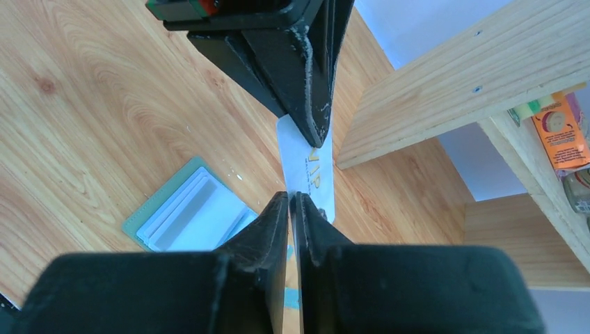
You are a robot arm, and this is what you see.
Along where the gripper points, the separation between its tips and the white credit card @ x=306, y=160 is 20 mm.
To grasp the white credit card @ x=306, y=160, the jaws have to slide right.
